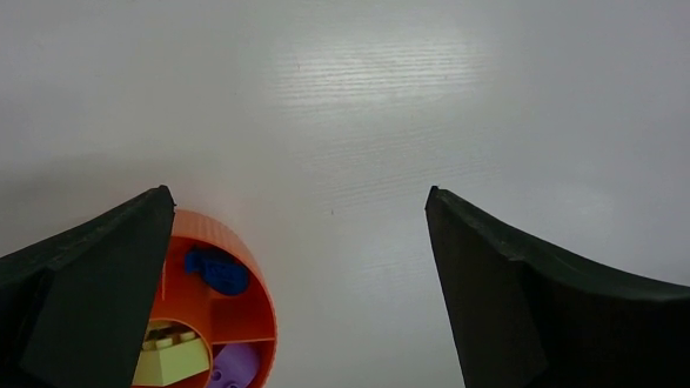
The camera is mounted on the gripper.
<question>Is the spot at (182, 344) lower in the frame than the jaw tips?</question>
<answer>yes</answer>
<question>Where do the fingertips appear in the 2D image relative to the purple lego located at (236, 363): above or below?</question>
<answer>above</answer>
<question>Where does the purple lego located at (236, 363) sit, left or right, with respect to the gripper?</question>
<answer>left</answer>
